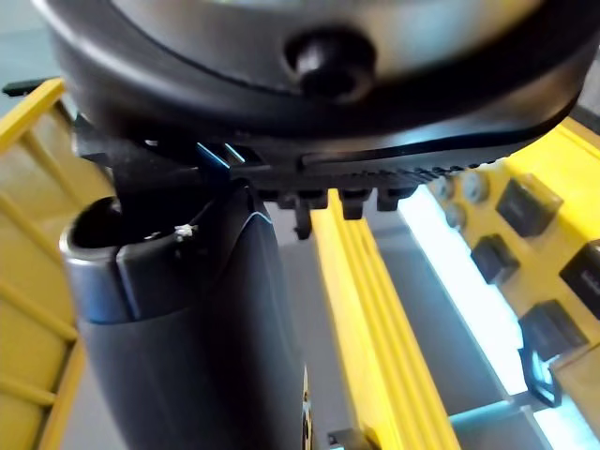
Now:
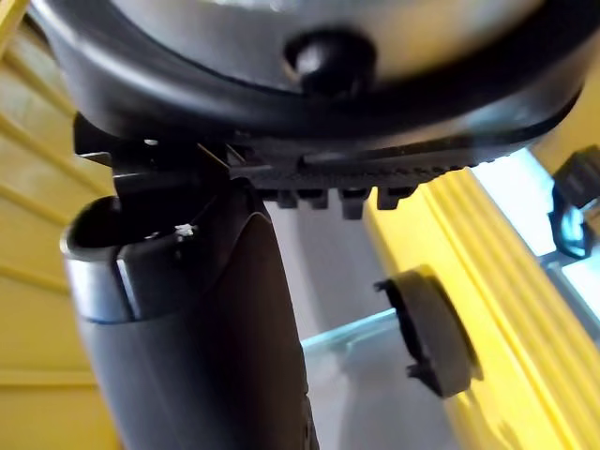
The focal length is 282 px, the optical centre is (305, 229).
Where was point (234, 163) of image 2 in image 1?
on the gripper
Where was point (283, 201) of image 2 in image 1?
on the gripper
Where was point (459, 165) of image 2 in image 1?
on the gripper
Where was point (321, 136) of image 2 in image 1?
on the gripper
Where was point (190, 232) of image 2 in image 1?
on the gripper
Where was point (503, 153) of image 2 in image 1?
on the gripper
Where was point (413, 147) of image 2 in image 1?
on the gripper
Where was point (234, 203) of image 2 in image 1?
on the gripper
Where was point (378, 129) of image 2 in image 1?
on the gripper
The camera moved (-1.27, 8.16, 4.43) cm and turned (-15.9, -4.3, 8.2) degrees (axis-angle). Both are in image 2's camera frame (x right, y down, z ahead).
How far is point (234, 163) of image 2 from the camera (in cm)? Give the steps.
Match in image 1: it moves with the camera, so can't triangulate
Depth: about 7.0 cm
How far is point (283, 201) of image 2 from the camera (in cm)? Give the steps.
Match in image 1: it moves with the camera, so can't triangulate
Depth: about 8.7 cm
